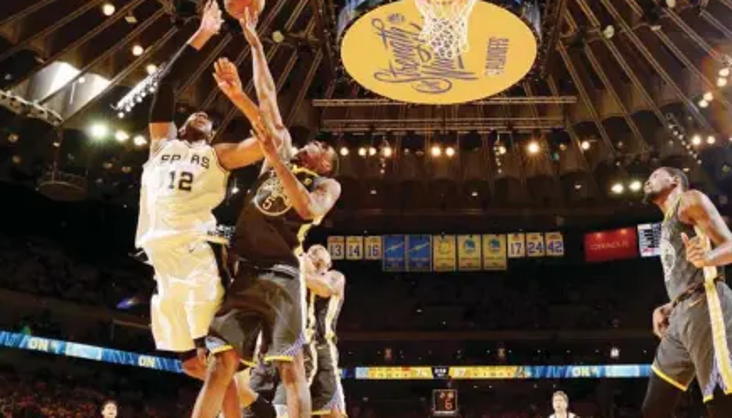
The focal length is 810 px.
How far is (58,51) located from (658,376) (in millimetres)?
14558

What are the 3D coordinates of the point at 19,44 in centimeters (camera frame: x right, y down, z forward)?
(-656, -312, 1618)

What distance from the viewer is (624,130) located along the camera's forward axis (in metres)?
19.9

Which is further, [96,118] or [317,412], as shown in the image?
[96,118]

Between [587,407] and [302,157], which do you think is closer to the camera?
[302,157]

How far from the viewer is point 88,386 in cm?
2788

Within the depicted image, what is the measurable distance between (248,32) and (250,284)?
5.08 feet

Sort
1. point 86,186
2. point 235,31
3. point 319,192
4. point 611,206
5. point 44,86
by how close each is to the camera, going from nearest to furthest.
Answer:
point 319,192 < point 235,31 < point 44,86 < point 86,186 < point 611,206

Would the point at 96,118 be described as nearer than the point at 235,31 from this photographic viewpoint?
No

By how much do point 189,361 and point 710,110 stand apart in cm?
1640

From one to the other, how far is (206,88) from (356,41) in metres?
6.92

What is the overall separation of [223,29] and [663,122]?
1014cm

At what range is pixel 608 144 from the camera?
66.3ft

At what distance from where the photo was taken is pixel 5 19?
15.5m

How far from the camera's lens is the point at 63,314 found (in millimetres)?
27827

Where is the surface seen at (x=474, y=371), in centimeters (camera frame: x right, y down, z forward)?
(388, 580, 2862)

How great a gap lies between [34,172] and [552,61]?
16.4 metres

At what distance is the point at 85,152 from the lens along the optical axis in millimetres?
21242

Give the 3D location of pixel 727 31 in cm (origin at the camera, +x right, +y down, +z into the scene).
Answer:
(687, -339, 1508)

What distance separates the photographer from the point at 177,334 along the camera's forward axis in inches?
197

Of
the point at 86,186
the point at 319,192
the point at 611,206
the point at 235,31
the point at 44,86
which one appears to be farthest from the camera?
the point at 611,206

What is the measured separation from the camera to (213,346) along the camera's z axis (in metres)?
4.78

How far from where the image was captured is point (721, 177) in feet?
77.2
